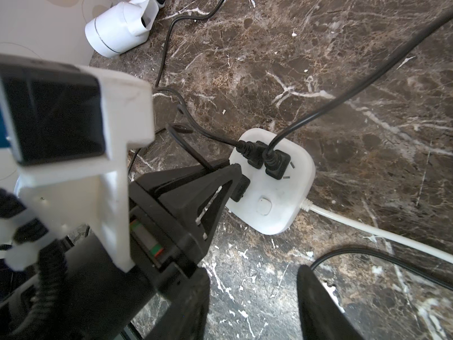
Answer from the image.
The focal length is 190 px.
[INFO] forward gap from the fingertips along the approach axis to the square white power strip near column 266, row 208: 10 cm
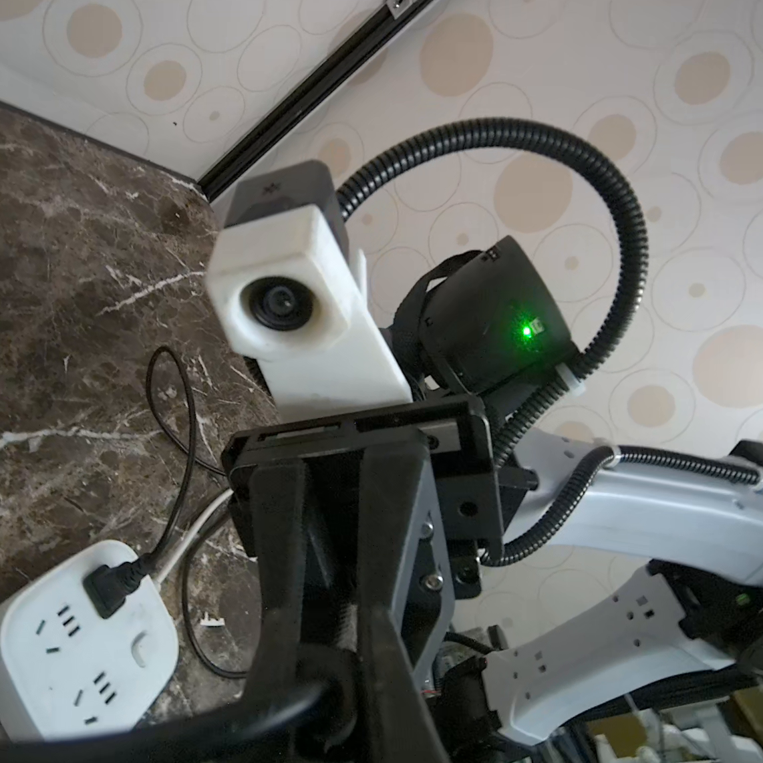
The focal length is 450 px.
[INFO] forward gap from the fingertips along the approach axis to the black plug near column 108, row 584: 13 cm
